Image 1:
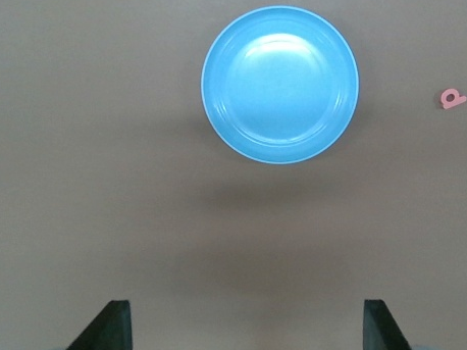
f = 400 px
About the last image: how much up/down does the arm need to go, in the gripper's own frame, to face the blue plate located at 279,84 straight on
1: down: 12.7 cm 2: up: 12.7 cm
2
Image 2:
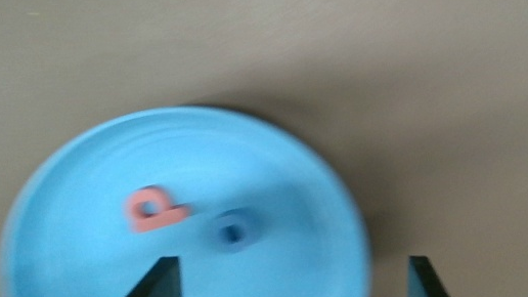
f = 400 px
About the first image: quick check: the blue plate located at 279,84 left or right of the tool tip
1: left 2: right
2
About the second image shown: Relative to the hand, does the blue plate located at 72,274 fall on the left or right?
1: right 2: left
2
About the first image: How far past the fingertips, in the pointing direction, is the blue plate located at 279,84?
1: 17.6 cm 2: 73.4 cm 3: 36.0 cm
3
